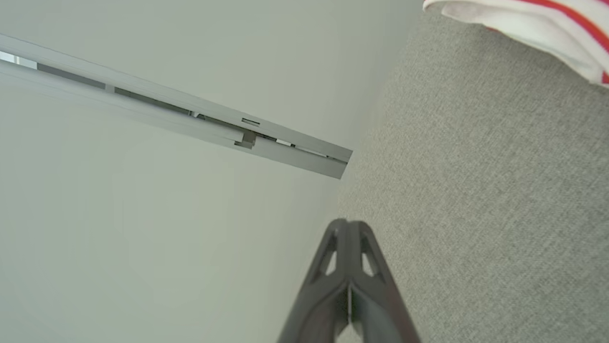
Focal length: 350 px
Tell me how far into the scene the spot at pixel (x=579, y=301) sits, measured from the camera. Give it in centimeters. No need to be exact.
12 centimeters from the camera.
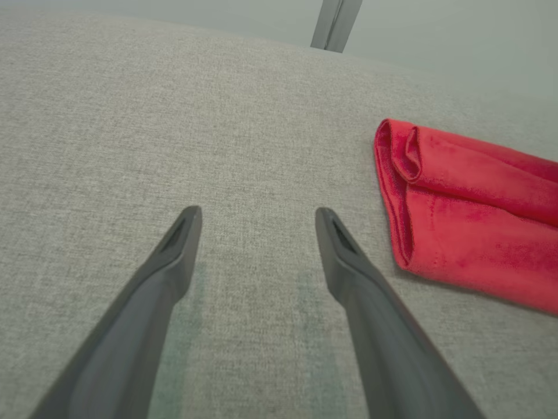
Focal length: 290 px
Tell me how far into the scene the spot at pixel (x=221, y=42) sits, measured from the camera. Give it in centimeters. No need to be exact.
27 centimeters from the camera.
